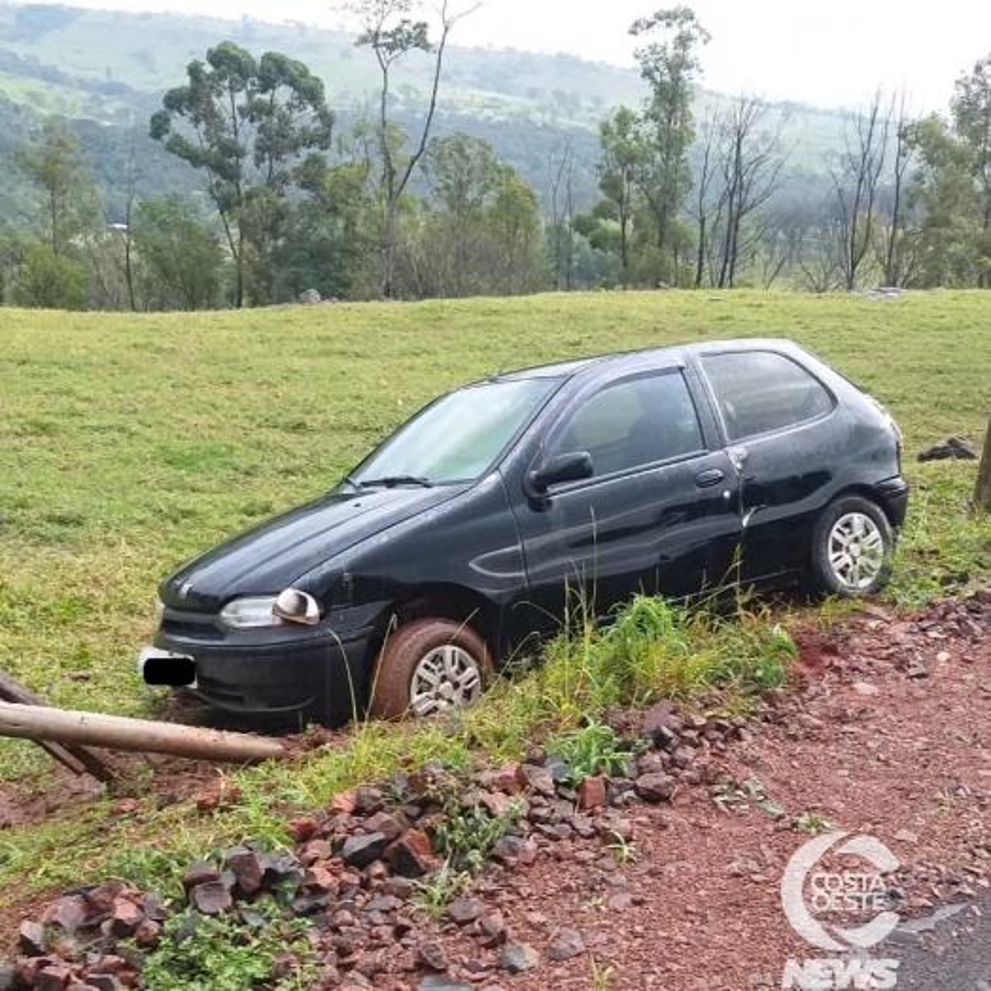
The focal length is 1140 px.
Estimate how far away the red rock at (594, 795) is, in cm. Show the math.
Edges: (592, 776), (592, 810)
True span ≈ 10.4 cm
Span in the image = 810 - 776 = 34 px
Depth = focal length × true span / span in the image = 1140 × 10.4 / 34 = 348.7 cm
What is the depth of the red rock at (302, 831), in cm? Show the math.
Edges: (287, 828), (321, 828)
True span ≈ 10.0 cm
Span in the image = 321 - 287 = 34 px
Depth = focal length × true span / span in the image = 1140 × 10.0 / 34 = 335.3 cm
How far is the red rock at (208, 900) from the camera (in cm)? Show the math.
Edges: (189, 897), (232, 897)
True span ≈ 11.1 cm
Span in the image = 232 - 189 = 43 px
Depth = focal length × true span / span in the image = 1140 × 11.1 / 43 = 294.3 cm
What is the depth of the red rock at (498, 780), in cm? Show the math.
Edges: (480, 779), (520, 779)
True span ≈ 12.1 cm
Span in the image = 520 - 480 = 40 px
Depth = focal length × true span / span in the image = 1140 × 12.1 / 40 = 344.9 cm
